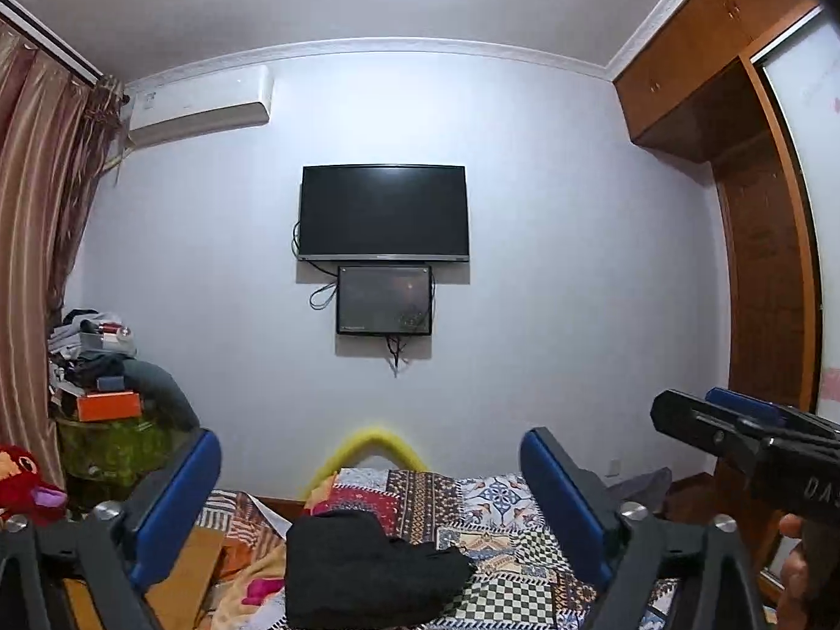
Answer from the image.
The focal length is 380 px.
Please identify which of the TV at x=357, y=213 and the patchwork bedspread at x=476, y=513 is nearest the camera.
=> The patchwork bedspread.
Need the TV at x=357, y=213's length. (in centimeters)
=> ~72.4 centimeters.
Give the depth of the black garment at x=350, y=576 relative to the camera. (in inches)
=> ~19.0 inches.
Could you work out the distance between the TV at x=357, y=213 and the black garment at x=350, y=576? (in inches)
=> ~53.9 inches.
